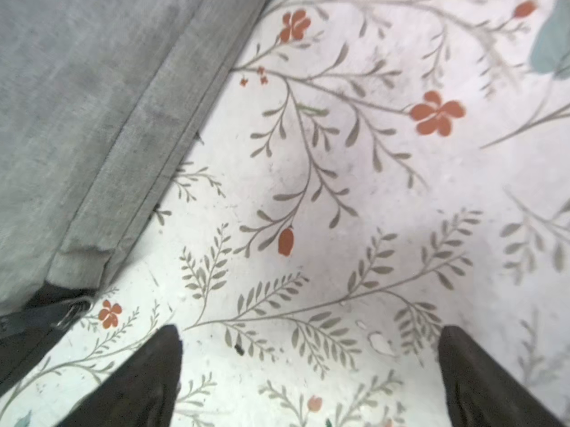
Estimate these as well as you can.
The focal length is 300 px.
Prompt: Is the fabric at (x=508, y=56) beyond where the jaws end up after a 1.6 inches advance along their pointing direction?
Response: Yes.

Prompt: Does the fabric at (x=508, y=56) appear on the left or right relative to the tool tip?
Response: Right.

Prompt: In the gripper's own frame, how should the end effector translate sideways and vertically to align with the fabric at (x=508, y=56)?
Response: 3.0 inches to the right; 2.9 inches up.

